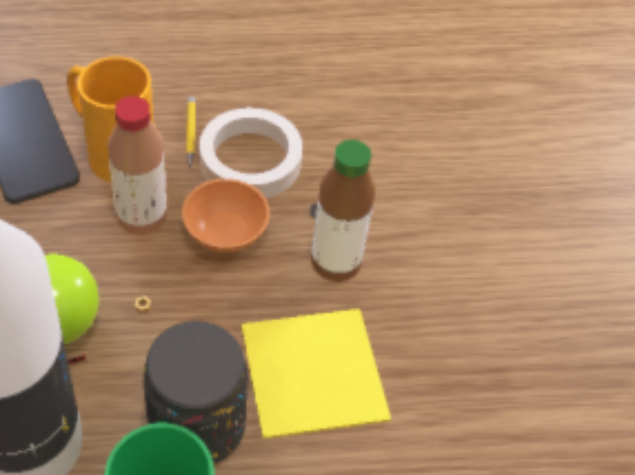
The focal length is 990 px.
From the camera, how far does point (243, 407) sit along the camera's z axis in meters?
0.77

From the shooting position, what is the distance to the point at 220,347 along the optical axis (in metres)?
0.76

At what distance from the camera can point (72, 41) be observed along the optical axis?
108.8 cm

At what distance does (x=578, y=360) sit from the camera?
0.90 meters

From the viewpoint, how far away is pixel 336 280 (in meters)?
0.92

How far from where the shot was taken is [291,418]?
834 mm

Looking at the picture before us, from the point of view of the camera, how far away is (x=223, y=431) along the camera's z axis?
0.77 m

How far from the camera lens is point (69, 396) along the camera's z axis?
73.7 centimetres
